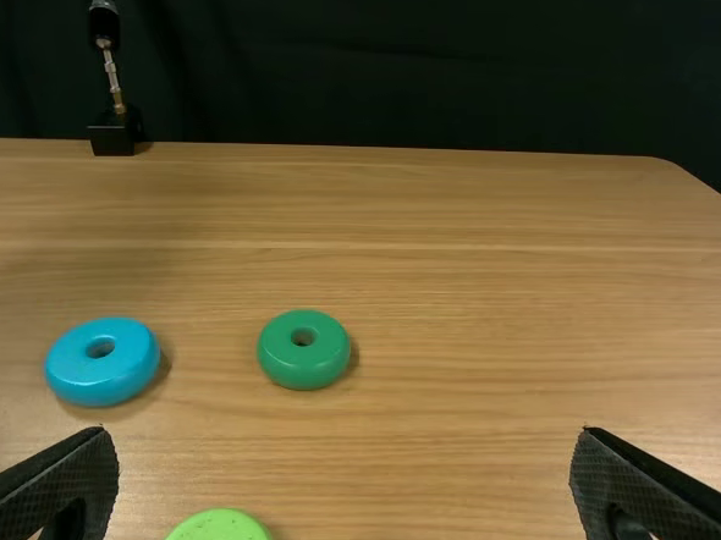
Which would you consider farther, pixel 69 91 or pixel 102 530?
pixel 69 91

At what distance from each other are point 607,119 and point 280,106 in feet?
1.520

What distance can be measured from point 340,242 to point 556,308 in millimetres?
185

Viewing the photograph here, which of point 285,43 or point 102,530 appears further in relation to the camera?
point 285,43

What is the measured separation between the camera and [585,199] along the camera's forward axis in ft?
1.726

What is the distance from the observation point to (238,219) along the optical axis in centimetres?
44.3

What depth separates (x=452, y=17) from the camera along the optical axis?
0.615m

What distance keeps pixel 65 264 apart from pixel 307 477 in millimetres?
271

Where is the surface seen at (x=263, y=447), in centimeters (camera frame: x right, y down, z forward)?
(-5.2, 9.6, 25.1)

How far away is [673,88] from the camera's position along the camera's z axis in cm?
66.1

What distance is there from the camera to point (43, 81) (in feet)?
2.063

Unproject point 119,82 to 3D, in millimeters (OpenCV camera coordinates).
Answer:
(-285, -222, 549)

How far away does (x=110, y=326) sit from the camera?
0.946 ft

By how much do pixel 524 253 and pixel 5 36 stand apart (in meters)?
0.694

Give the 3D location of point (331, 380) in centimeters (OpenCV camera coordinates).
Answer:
(-1.7, 6.7, 28.5)

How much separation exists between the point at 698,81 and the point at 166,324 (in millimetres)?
737

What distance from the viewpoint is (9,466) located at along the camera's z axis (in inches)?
9.07

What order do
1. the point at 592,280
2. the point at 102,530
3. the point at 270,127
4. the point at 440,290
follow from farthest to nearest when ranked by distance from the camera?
the point at 270,127 → the point at 592,280 → the point at 440,290 → the point at 102,530

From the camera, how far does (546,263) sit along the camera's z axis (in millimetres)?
419

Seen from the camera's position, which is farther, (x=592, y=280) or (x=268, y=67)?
(x=268, y=67)

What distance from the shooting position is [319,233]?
1.418 feet

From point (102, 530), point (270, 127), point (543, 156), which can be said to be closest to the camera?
point (102, 530)

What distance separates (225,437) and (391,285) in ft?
0.577
